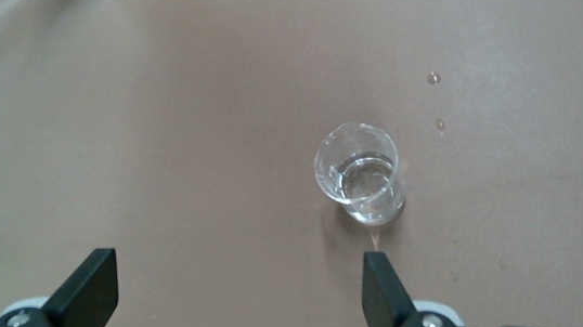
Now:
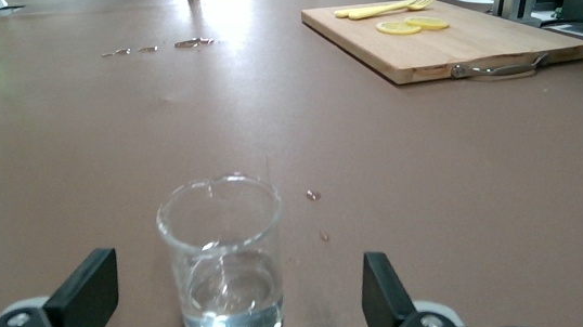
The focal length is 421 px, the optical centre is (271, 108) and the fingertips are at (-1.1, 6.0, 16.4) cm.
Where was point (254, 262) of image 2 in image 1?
[380, 161]
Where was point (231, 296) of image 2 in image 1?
[368, 183]
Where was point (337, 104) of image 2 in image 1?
out of view
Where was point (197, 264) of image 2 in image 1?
[343, 169]
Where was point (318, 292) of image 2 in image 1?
[431, 178]
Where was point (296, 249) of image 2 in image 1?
[416, 137]
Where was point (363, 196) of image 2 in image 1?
[481, 77]
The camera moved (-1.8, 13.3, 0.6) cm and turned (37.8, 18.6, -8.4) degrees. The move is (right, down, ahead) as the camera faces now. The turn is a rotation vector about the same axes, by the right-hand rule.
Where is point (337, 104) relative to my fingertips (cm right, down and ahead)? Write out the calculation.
Same point in image 1: out of view, so can't triangulate
Estimated depth ≈ 39.1 cm
Right of the camera = (x − centre x) × depth / focal length = (337 − 271) × 39.1 / 421 = 6.1 cm
Down from the camera = (y − centre y) × depth / focal length = (104 − 108) × 39.1 / 421 = -0.4 cm
Offset = (right, down, depth) − fingertips = (6.1, -0.4, 39.1) − (-1.1, 6.0, 16.4) = (7.2, -6.4, 22.7) cm
Between the fingers? no
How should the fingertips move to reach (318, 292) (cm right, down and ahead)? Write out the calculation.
Same point in image 1: (431, 178)
Lens distortion: small
With the camera's turn undone = (431, 178) rotated by (-37.8, -18.6, 8.4) degrees = (277, 565)
Parallax in y = 565 − 292 = 273 px
Pixels from centre = 565 − 108 = 457 px
Depth = (focal length × move down − pixels from centre × move ahead) / parallax = (421 × 13.3 − 457 × 0.6) / 273 = (5599.3 − 274.2) / 273 = 5325.1 / 273 = 19.5 cm
Right of the camera = (x − centre x) × depth / focal length = (318 − 271) × 19.5 / 421 = 2.2 cm
Down from the camera = (y − centre y) × depth / focal length = (292 − 108) × 19.5 / 421 = 8.5 cm
Offset = (right, down, depth) − fingertips = (2.2, 8.5, 19.5) − (-1.1, 6.0, 16.4) = (3.3, 2.5, 3.1) cm
Between the fingers? no
